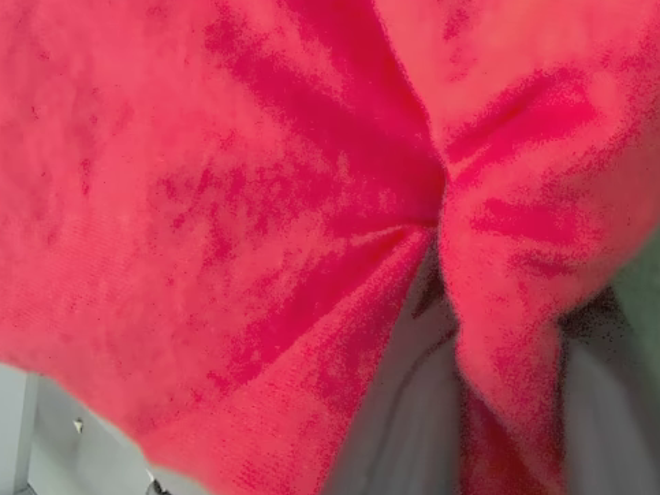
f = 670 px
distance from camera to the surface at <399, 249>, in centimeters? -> Roughly 10.0 cm
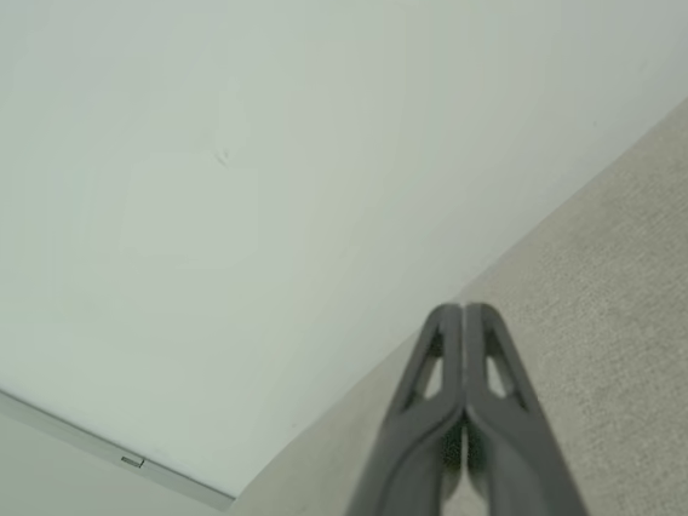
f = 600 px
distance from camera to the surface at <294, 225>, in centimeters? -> Roughly 76.2 cm
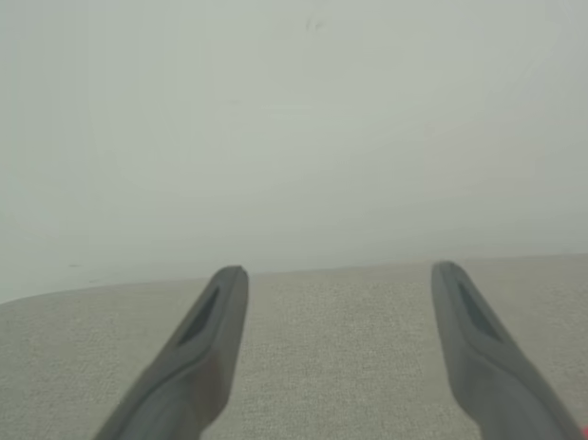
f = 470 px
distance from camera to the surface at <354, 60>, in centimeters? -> Roughly 61.1 cm
